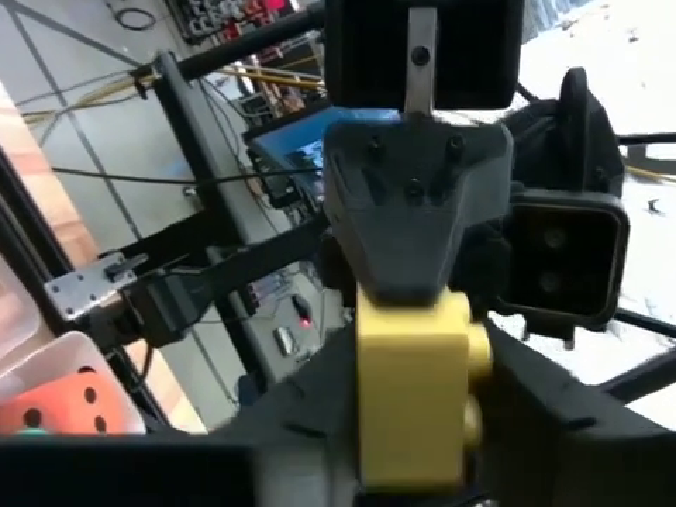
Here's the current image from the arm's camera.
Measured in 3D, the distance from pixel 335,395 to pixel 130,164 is 323 centimetres.
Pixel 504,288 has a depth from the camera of 18 centimetres.
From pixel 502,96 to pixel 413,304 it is 10 centimetres.
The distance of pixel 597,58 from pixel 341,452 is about 323 centimetres.
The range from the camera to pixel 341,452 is 7 centimetres.
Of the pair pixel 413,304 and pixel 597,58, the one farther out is pixel 597,58.
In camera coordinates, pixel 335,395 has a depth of 7 centimetres.
